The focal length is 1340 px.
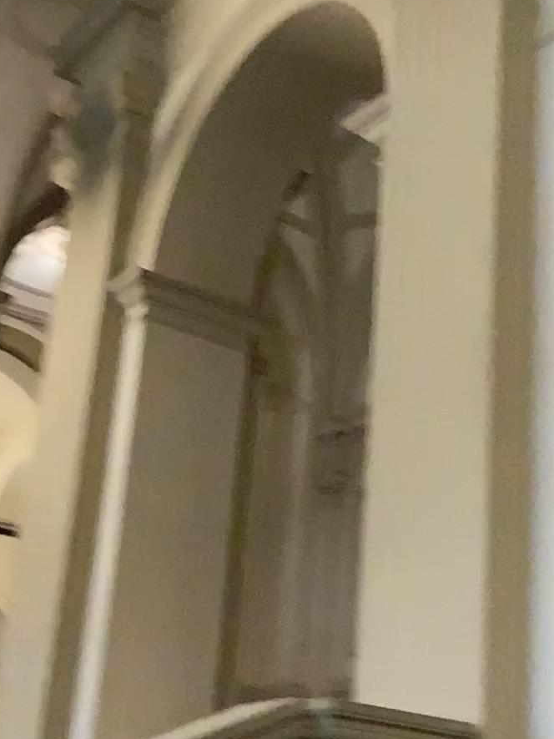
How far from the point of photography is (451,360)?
12.4ft

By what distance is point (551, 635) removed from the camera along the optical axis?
11.0ft

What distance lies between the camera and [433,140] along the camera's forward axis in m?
4.21

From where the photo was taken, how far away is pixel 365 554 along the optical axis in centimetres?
388

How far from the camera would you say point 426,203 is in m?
4.14
